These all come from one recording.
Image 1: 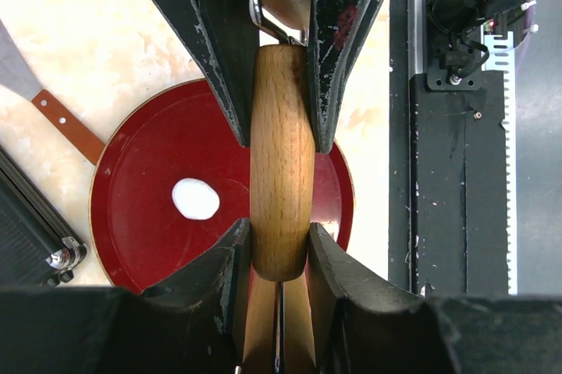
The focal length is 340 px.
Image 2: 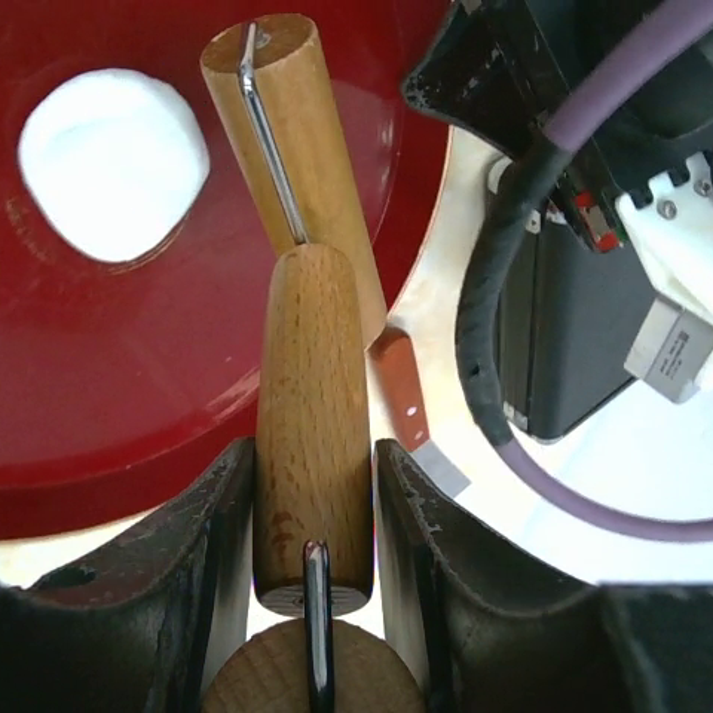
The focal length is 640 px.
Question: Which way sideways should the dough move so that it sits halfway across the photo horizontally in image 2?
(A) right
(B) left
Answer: A

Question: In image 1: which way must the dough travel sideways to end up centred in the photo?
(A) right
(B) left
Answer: A

